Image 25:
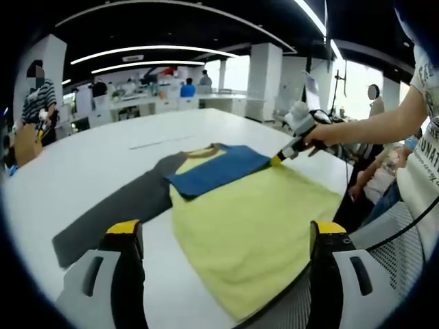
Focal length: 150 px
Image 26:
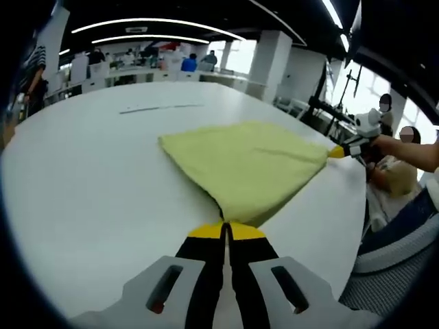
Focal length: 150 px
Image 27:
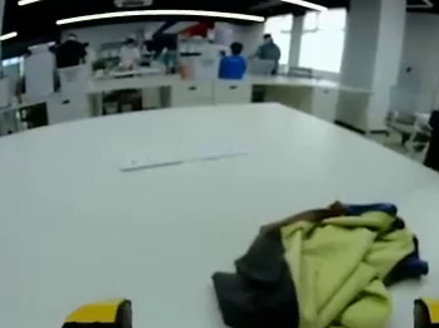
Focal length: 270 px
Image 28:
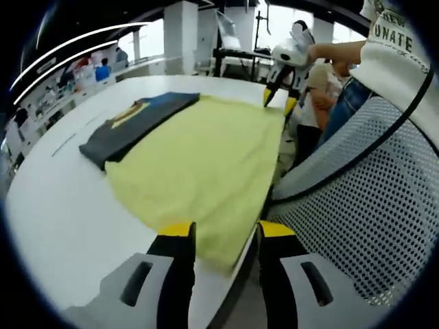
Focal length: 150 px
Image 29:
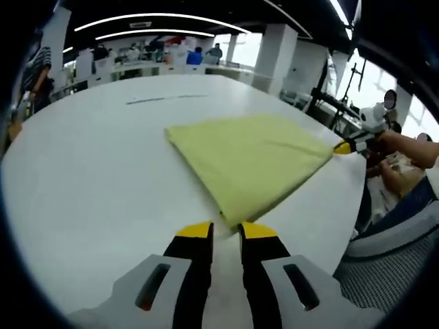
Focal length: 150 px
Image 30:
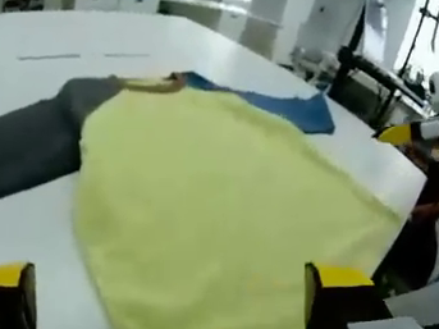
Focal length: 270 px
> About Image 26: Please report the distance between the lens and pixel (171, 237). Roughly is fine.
Roughly 0.12 m
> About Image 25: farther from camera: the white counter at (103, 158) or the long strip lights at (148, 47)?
The long strip lights
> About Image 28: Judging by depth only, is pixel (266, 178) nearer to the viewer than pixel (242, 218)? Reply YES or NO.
NO
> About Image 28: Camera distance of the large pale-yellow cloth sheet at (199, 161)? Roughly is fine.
Roughly 0.21 m
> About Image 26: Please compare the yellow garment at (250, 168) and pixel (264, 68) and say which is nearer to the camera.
The yellow garment at (250, 168)
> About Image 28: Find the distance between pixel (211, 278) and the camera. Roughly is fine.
Roughly 0.10 m
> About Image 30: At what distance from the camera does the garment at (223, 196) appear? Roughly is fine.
Roughly 0.27 m
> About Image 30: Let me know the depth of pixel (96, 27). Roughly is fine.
Roughly 0.66 m
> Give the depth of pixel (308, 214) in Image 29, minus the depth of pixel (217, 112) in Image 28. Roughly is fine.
-0.16 m
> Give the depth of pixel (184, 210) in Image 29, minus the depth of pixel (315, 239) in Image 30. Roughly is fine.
-0.11 m
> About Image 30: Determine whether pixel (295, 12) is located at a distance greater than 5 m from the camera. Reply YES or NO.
NO
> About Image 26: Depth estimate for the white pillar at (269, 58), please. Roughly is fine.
Roughly 3.31 m
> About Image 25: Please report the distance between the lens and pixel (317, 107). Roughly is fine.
Roughly 0.80 m
